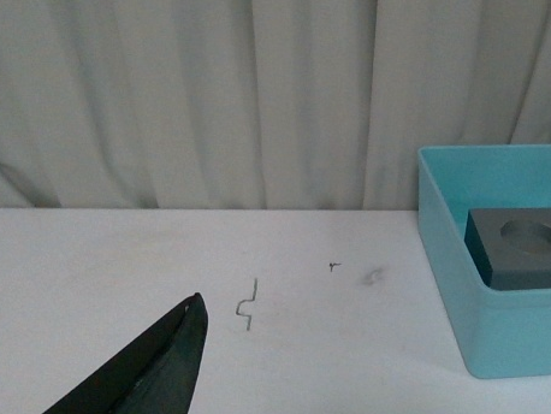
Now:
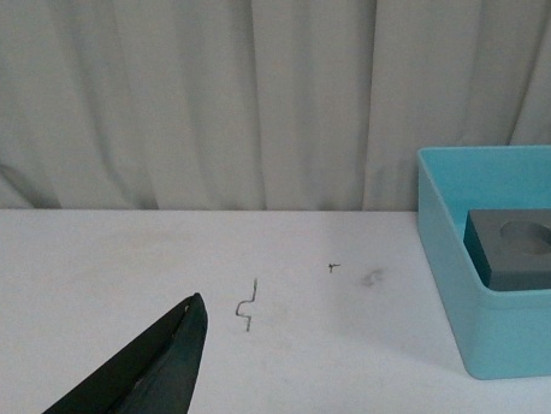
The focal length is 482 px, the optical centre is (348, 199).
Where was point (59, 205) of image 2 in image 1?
[59, 204]
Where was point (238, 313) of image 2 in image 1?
[239, 312]
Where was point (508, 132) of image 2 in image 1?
[509, 132]
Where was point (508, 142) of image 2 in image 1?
[509, 141]
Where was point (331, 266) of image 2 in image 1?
[331, 265]
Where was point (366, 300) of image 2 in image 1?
[366, 299]
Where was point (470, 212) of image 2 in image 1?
[471, 211]
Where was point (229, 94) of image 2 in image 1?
[229, 93]
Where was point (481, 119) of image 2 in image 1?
[482, 119]
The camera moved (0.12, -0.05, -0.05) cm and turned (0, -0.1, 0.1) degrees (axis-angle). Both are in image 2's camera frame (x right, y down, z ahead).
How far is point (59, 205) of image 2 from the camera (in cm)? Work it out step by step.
Same point in image 1: (59, 204)
Lens distortion: small
Corrected for the turn = (59, 204) rotated by (0, 0.1, -0.1) degrees = (60, 204)
Shift in x = 60 - 59 = 1 px, too small to triangulate
Depth ≈ 60.6 cm
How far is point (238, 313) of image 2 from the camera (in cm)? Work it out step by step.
Same point in image 1: (239, 312)
Lens distortion: small
Corrected for the turn = (239, 312) rotated by (0, 0.1, -0.1) degrees = (240, 312)
Shift in x = 240 - 238 = 2 px, too small to triangulate
Depth ≈ 45.5 cm
